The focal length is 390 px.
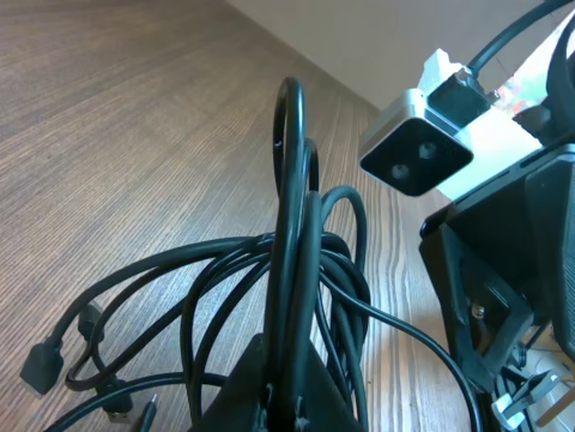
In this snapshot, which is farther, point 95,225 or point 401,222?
point 401,222

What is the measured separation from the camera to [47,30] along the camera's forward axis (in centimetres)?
42.5

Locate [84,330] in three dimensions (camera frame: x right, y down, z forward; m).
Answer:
(-0.123, 0.069, 0.232)

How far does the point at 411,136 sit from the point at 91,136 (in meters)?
0.306

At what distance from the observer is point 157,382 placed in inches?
8.18

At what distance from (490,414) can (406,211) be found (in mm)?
316

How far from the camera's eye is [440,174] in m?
0.170

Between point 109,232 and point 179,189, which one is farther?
point 179,189

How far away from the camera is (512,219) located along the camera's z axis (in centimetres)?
16.3

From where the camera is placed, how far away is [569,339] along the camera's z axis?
0.122 meters

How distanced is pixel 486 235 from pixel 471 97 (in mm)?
61

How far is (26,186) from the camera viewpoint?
0.286 meters

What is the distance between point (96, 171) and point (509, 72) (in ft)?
2.749

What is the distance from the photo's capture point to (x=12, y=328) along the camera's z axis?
0.220 meters

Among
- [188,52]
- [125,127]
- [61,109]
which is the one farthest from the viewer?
[188,52]

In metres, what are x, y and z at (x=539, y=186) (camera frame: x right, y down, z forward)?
(0.092, -0.011, 0.141)

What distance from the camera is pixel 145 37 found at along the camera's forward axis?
536mm
